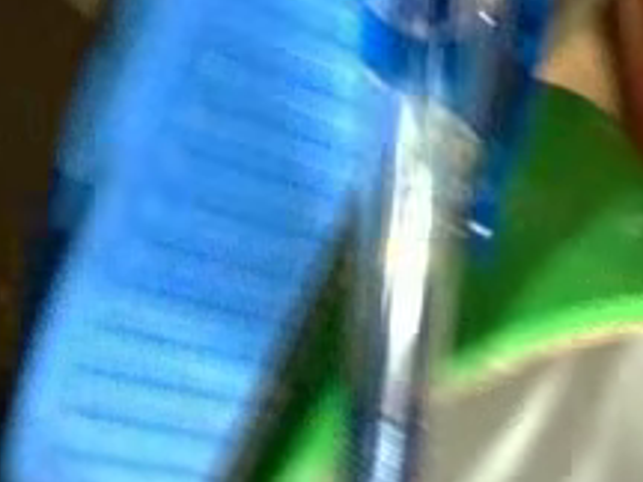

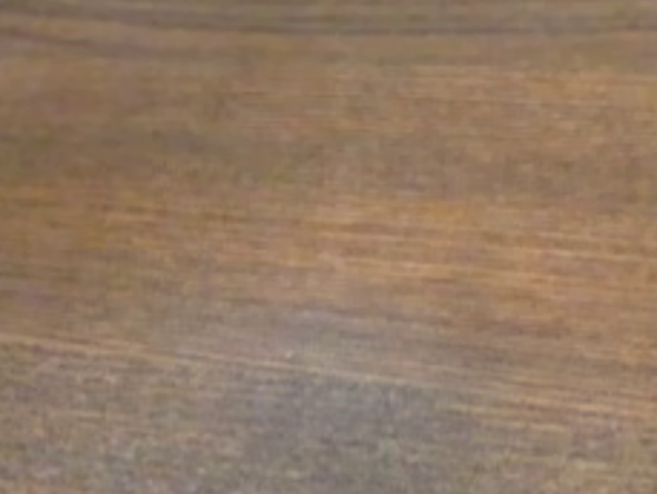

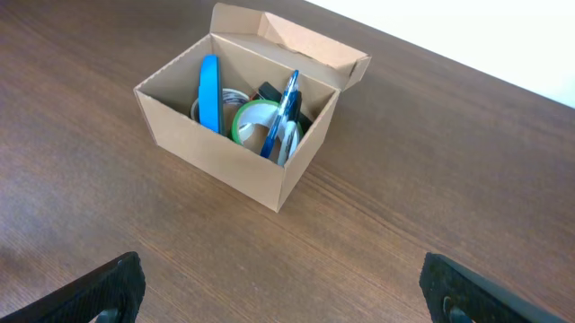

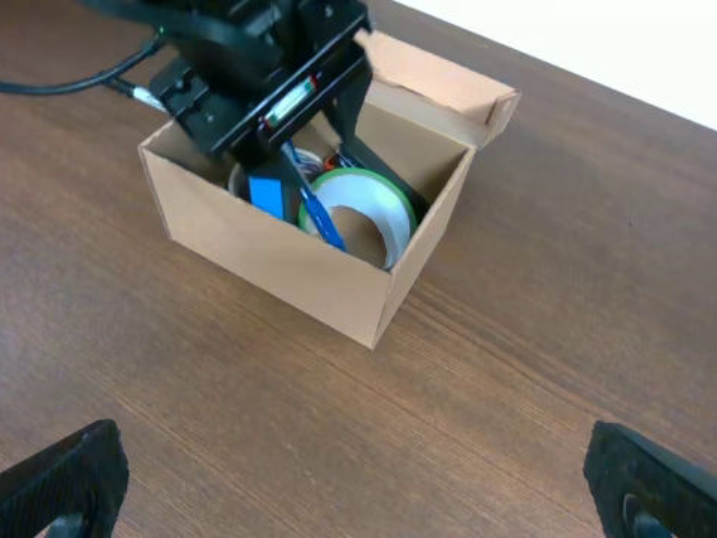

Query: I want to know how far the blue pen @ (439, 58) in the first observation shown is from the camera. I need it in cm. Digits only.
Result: 9.1
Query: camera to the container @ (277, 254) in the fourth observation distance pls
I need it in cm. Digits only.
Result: 32.7
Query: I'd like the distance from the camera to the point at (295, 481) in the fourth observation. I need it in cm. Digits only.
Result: 31.0
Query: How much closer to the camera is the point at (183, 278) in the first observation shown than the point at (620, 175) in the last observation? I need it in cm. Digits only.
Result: 40.0
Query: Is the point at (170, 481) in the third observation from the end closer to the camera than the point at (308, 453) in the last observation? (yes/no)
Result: yes
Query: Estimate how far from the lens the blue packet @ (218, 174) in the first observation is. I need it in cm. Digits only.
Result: 9.6
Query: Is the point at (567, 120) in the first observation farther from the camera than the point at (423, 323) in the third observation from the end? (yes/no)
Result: no
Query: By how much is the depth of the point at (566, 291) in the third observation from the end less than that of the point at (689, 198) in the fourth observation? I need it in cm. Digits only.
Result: 28.0
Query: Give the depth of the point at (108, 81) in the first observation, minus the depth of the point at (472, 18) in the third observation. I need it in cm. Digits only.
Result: -42.4
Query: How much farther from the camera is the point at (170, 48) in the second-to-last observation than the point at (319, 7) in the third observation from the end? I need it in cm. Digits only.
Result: 23.1
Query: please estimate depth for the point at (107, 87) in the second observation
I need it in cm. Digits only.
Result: 29.1
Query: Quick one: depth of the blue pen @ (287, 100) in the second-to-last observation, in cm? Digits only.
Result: 35.8
